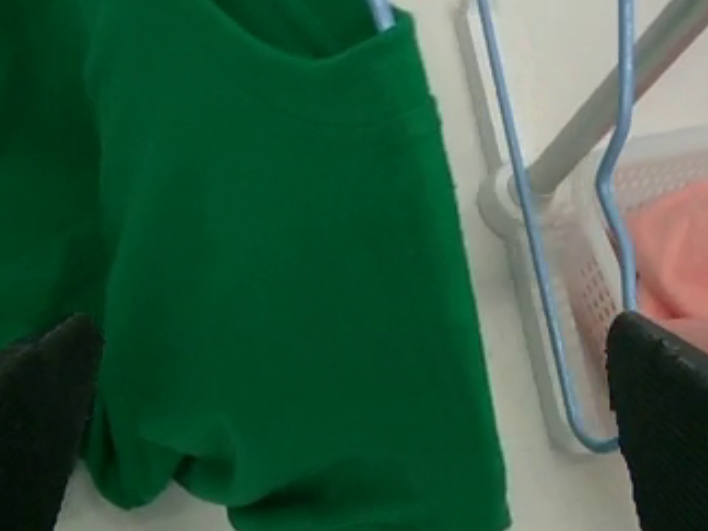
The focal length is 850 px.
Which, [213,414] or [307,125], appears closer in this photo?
[307,125]

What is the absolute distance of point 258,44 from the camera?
0.741ft

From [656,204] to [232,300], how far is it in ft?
1.29

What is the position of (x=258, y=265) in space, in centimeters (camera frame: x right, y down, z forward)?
(-2.9, 0.0, 26.1)

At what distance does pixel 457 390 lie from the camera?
0.21 meters

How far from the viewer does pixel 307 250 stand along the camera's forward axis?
0.24 meters

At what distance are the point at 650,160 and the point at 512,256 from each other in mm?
117

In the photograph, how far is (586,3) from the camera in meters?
0.74

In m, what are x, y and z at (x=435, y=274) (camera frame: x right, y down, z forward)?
(0.019, 0.002, 0.200)

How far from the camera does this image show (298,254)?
0.24 metres

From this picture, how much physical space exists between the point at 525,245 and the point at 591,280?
67 mm

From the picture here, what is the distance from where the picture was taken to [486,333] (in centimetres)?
59.1

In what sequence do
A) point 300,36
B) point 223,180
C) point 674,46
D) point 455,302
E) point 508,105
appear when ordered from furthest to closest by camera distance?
point 508,105, point 674,46, point 223,180, point 300,36, point 455,302

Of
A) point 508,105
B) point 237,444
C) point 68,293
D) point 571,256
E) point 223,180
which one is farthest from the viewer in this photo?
point 508,105

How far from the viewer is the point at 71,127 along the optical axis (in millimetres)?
484

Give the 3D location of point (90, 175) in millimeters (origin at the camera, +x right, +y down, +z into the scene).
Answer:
(-155, -53, 507)

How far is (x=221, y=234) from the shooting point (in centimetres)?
27.7

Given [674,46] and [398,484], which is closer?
[398,484]

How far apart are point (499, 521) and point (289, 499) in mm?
117

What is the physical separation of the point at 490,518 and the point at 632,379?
9.0 centimetres

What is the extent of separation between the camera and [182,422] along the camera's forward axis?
1.186 ft

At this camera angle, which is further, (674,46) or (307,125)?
(674,46)

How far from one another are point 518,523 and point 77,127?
0.36 meters
